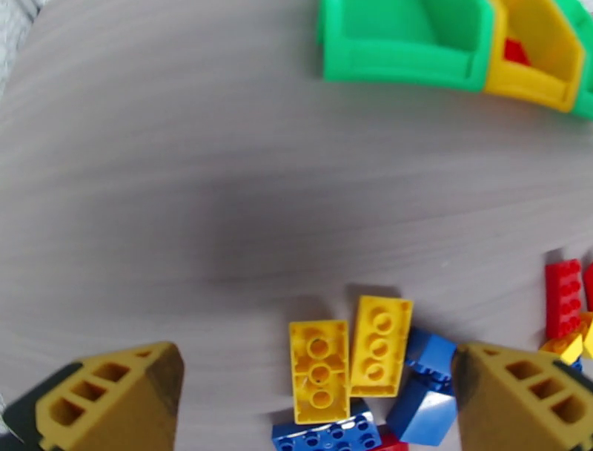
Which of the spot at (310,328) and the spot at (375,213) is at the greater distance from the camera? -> the spot at (375,213)
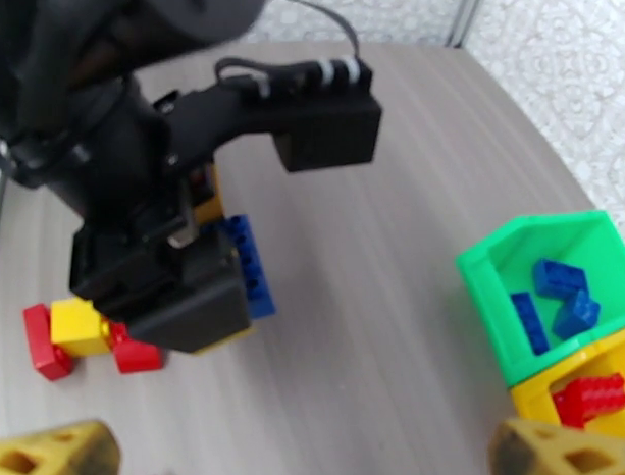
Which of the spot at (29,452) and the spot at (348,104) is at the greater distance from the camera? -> the spot at (348,104)
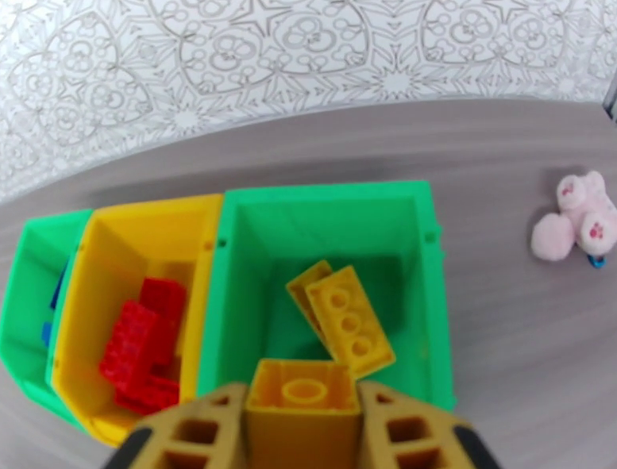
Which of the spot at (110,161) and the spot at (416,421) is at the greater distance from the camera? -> the spot at (110,161)
